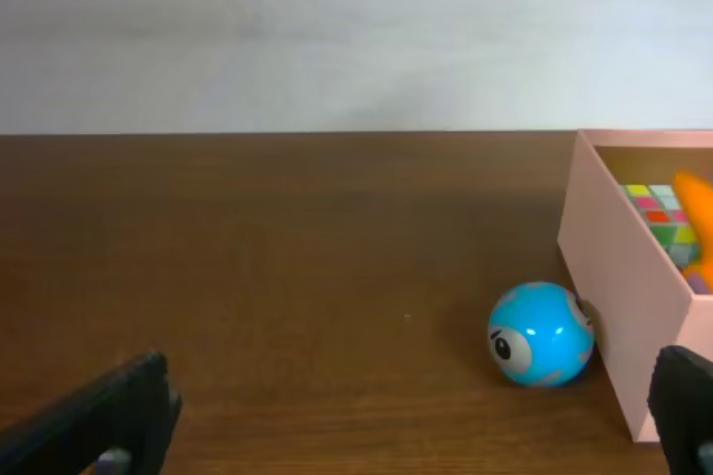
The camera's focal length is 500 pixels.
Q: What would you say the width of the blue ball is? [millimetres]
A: 58 millimeters.
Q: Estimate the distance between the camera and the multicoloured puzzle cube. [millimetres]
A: 368 millimeters.
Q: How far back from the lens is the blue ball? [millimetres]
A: 265 millimeters.
